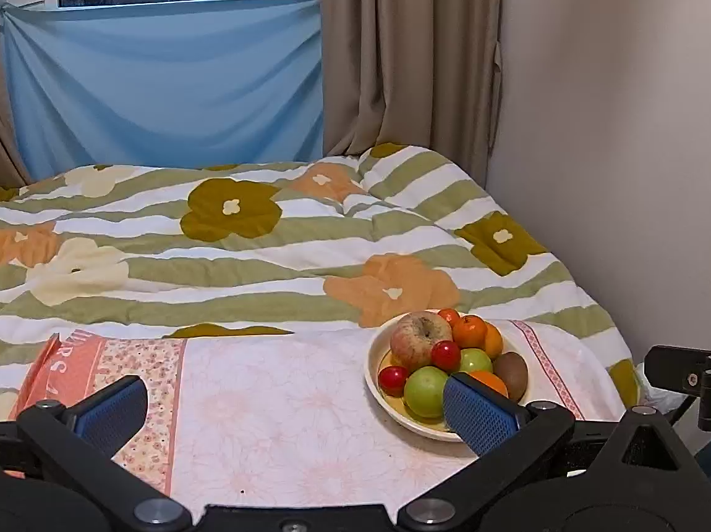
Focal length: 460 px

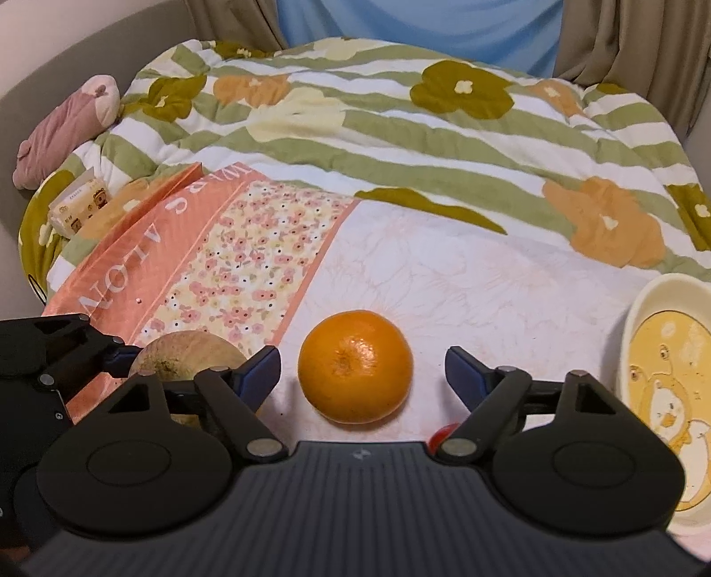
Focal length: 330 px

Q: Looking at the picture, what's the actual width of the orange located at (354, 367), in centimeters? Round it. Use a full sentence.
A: The real-world width of the orange located at (354, 367) is close to 6 cm.
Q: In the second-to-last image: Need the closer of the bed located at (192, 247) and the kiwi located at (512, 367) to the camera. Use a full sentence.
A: In the depth comparison of the bed located at (192, 247) and the kiwi located at (512, 367), the closer one is the kiwi.
